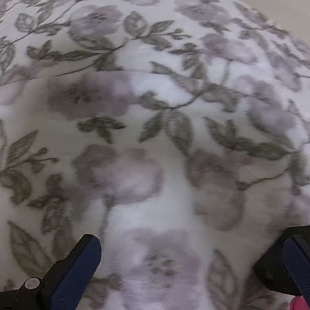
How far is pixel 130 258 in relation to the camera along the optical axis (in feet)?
0.465

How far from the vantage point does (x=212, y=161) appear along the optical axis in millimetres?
174

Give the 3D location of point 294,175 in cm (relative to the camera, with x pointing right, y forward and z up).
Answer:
(13.1, 17.9, -1.7)

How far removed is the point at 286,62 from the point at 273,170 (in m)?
0.165

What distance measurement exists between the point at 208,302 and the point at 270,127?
16.3 cm

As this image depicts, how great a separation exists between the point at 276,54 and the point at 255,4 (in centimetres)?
12.1

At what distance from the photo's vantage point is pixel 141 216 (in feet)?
0.502

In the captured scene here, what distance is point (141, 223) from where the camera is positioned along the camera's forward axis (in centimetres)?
15.1

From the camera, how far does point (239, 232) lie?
6.17 inches

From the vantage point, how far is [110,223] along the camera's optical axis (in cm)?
14.9

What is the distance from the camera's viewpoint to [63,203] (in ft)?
0.489

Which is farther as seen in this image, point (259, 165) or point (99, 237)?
point (259, 165)

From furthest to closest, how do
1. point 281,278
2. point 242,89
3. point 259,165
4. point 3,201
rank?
point 242,89 > point 259,165 > point 3,201 > point 281,278

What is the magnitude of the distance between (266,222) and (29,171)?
0.641ft

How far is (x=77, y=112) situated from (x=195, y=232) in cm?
13.3

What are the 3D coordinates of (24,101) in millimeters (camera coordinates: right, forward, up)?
(-117, 169, 49)

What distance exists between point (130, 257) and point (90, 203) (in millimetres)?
47

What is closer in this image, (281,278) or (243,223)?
(281,278)

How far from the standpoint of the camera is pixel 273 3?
25.9 centimetres

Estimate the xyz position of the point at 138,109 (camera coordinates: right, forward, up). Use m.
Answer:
(-0.015, 0.181, 0.038)

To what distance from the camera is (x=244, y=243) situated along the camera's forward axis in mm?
154

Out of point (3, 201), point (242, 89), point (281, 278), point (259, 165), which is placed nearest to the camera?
point (281, 278)
